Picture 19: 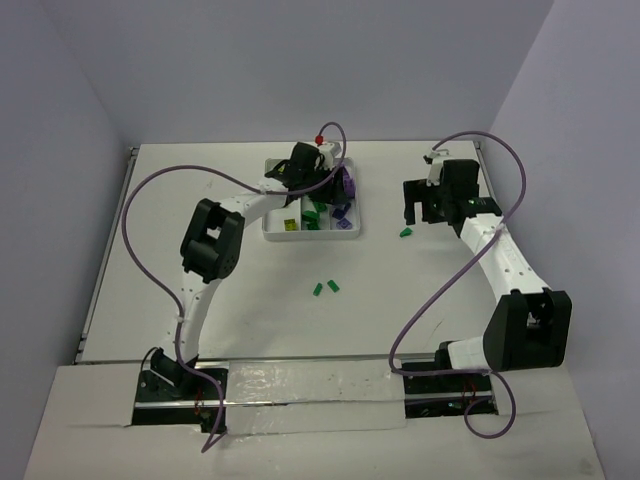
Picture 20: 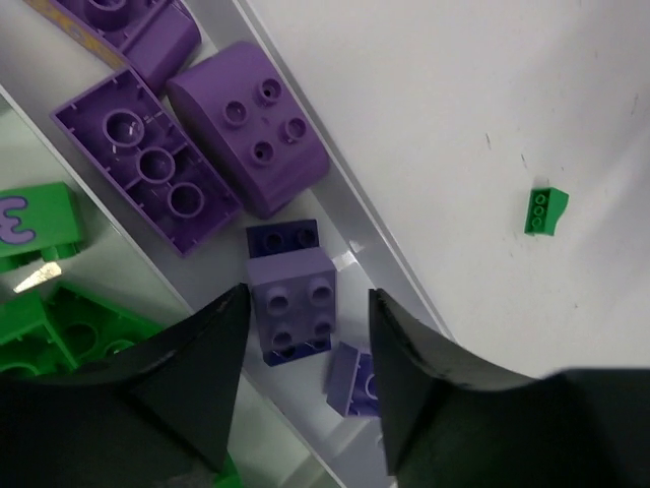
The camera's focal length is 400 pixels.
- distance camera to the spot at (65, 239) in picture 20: 12cm
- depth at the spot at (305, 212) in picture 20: 19cm
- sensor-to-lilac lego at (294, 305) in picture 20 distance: 15cm
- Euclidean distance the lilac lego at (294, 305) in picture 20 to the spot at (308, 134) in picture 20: 7cm
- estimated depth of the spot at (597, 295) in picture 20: 32cm
